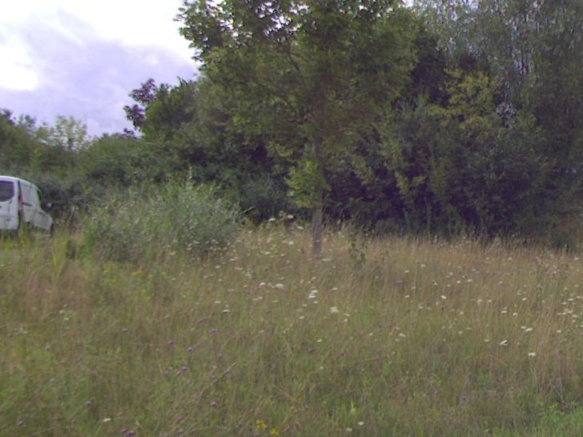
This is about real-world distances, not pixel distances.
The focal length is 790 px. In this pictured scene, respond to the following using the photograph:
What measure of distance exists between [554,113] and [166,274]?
17.1 meters

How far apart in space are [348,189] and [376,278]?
1222cm

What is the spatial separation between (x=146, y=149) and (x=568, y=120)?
15.5 meters

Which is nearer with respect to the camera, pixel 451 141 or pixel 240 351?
pixel 240 351

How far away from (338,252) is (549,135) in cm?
1316

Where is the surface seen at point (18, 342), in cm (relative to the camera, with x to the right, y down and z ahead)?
(-219, 98, 697)

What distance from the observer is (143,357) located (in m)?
6.67

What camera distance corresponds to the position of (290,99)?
13.9 m

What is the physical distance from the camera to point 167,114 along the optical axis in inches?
1301

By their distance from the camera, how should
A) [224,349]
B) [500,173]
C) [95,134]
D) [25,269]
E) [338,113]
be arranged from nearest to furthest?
[224,349] → [25,269] → [338,113] → [500,173] → [95,134]

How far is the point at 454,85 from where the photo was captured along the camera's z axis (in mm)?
23818

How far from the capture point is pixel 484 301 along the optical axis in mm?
9004

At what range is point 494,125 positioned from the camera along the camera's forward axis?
71.6ft

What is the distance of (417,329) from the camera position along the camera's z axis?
8411 millimetres

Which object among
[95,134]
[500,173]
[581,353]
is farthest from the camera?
[95,134]

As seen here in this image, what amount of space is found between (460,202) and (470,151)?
1.53 metres

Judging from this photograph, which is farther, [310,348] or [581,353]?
[581,353]

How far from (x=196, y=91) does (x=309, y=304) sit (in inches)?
894

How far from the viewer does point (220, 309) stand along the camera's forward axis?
8708 millimetres

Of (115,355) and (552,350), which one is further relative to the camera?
(552,350)

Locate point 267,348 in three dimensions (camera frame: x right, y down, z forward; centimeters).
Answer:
(-17, 106, 683)

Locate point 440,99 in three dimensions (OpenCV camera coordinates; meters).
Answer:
(4.49, -3.44, 23.50)

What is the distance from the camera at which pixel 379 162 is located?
74.2 ft
